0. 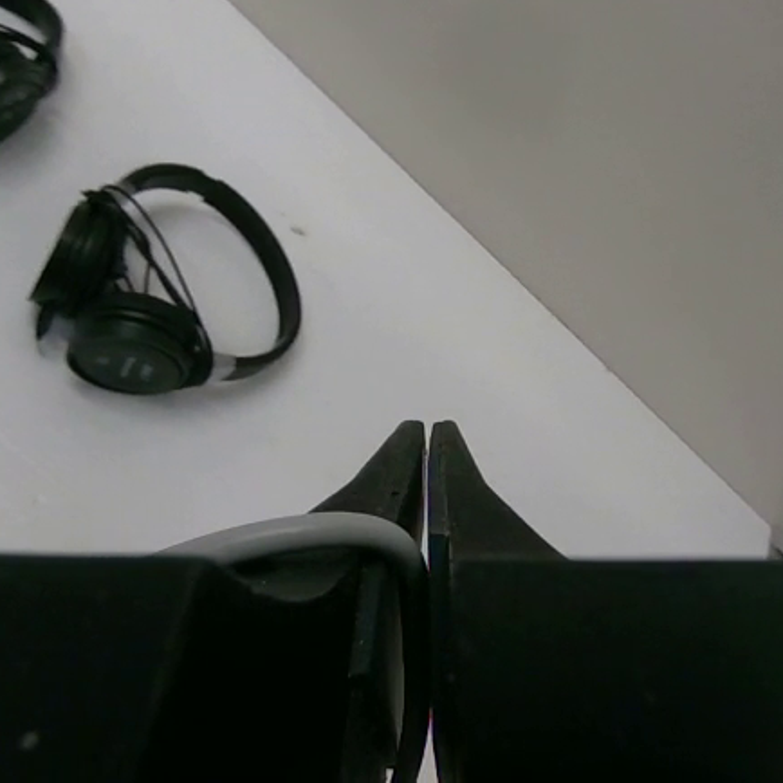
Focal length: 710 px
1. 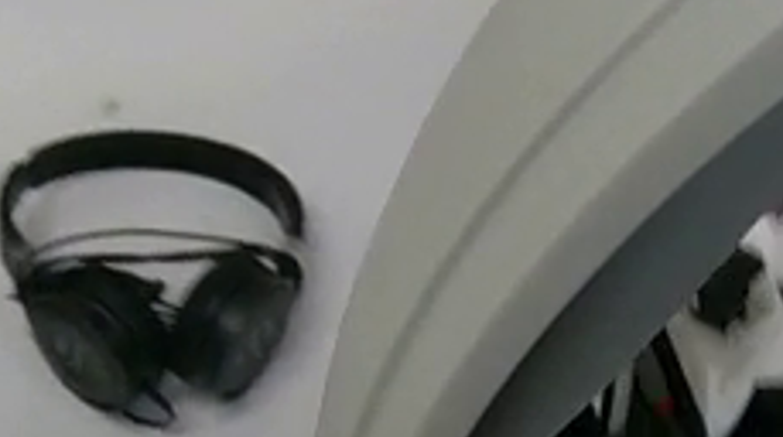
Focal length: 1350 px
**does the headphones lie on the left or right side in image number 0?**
Left.

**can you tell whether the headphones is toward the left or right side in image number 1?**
Left.

